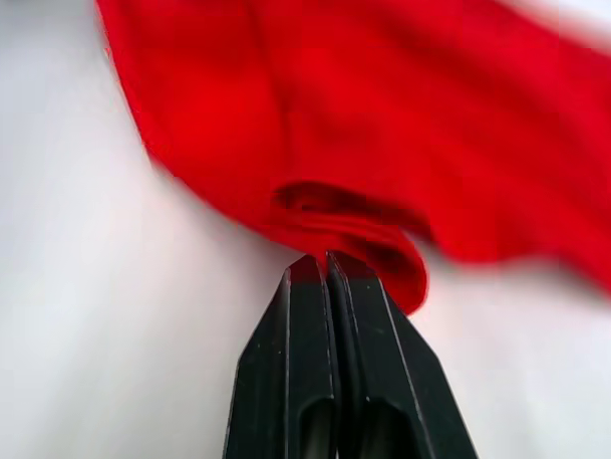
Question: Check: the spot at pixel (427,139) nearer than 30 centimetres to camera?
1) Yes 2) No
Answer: 1

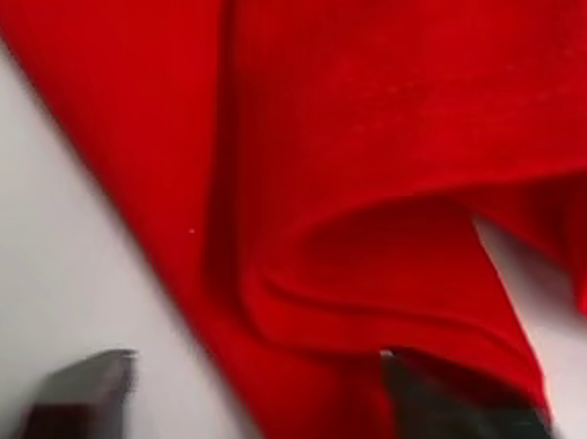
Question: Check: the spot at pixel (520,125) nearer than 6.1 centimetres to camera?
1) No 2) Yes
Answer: 1

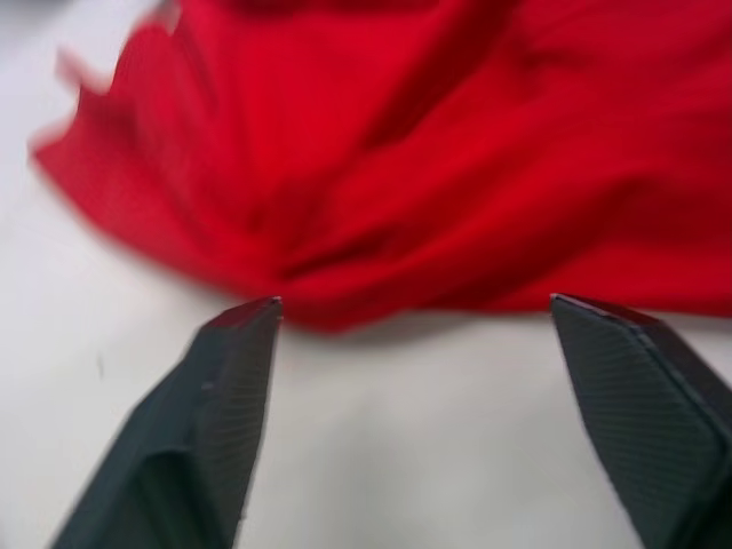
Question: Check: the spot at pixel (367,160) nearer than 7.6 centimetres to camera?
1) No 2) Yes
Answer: 1

